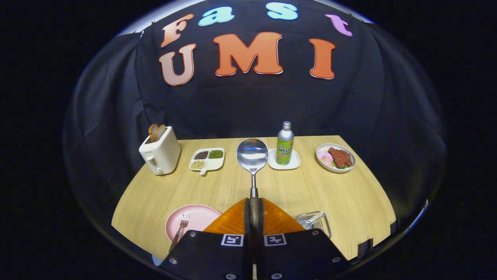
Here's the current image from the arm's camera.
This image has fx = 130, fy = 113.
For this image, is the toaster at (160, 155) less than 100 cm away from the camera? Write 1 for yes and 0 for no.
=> 1
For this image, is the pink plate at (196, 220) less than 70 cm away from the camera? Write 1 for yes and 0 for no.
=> 1
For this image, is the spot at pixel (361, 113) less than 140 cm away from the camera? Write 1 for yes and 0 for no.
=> 1
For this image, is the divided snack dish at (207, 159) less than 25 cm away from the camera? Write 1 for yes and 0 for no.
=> 0
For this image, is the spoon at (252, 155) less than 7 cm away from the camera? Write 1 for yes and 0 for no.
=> 0
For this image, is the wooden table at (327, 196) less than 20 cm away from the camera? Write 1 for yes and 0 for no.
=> 0
